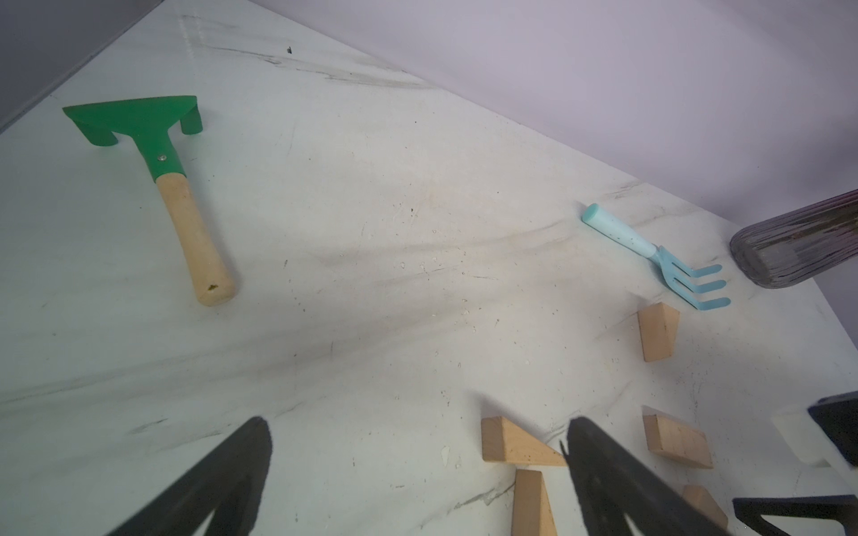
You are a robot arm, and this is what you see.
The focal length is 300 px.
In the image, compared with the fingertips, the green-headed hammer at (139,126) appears higher.
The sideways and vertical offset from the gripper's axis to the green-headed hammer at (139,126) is 19.5 cm left and 7.4 cm up.
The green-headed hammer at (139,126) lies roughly 26.5 cm from the fingertips.
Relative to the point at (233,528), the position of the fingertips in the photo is higher.
